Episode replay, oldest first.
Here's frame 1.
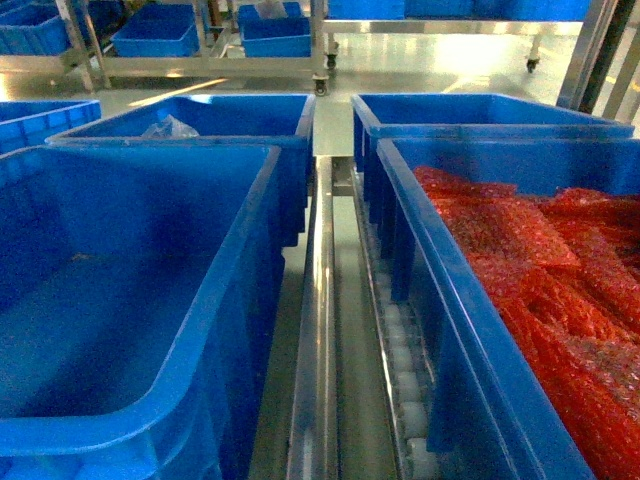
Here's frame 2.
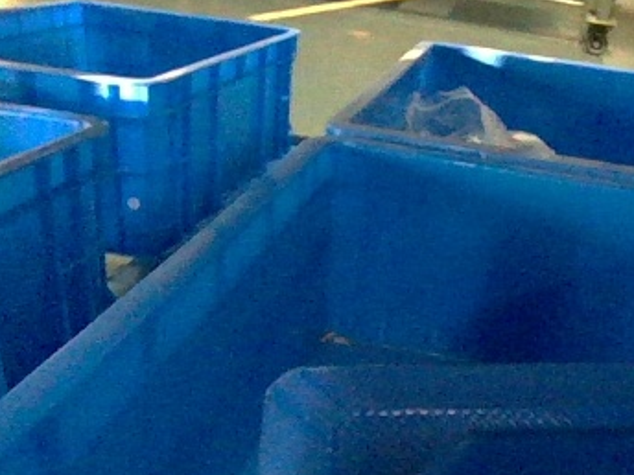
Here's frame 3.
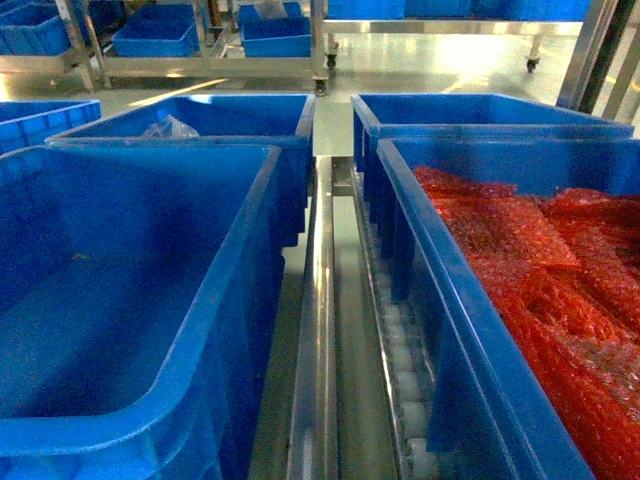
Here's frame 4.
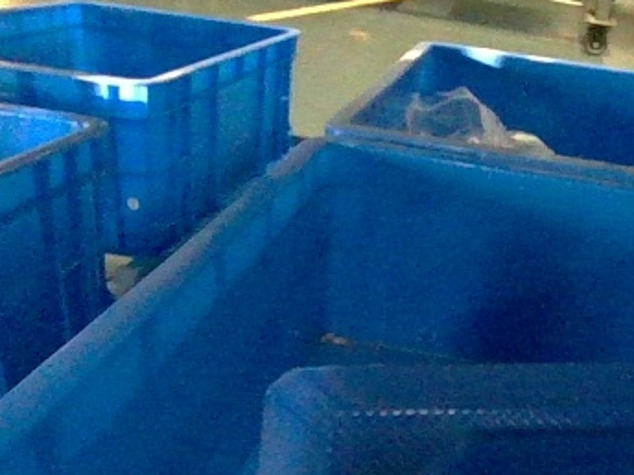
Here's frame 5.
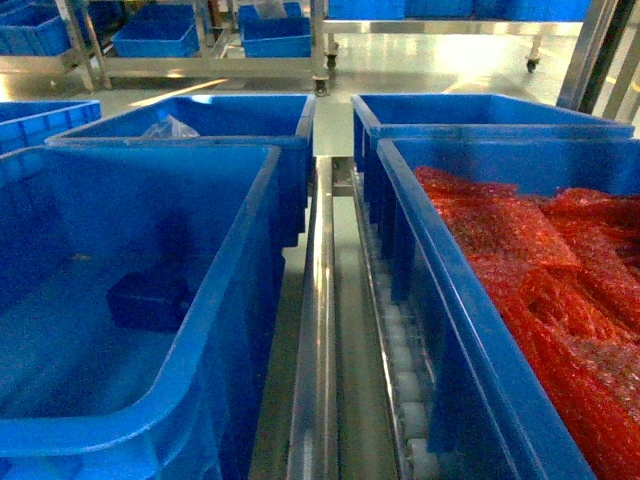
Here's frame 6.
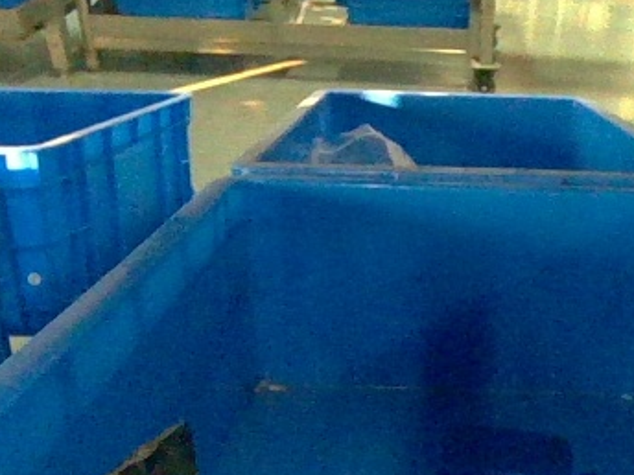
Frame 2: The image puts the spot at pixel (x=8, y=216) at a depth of 44.2cm.
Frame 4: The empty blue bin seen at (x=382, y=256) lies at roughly 54.2cm from the camera.
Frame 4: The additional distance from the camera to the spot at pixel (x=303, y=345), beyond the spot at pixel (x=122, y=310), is 23.5cm.
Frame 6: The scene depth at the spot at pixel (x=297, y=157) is 70.9cm.
